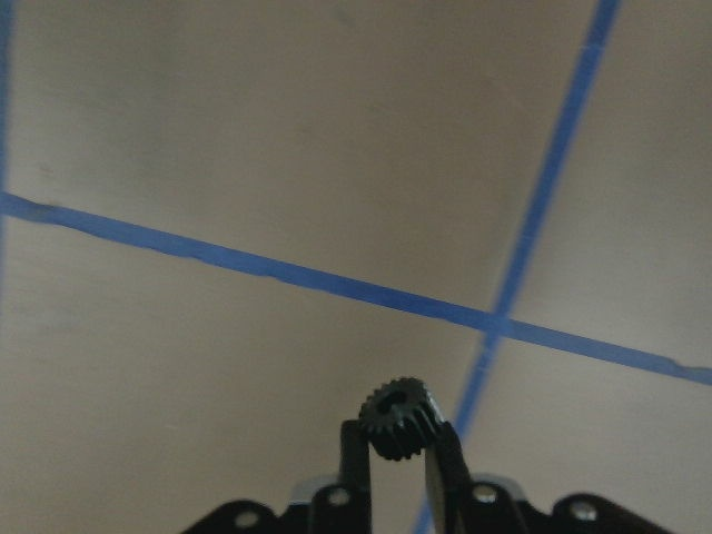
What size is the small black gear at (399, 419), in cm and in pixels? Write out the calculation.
Actual span ≈ 2.2 cm
Edge pixels: (371, 442), (431, 396)
Span in the image = √((431 − 371)² + (442 − 396)²) = 76 px
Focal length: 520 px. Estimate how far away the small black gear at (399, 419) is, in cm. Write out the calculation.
Depth = focal length × actual span / span in the image = 520 × 2.2 / 76 = 15.1 cm
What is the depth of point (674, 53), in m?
0.234
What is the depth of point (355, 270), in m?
0.251
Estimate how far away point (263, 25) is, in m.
0.214
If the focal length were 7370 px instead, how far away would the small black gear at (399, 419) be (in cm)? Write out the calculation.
Depth = focal length × actual span / span in the image = 7370 × 2.2 / 76 = 213.3 cm
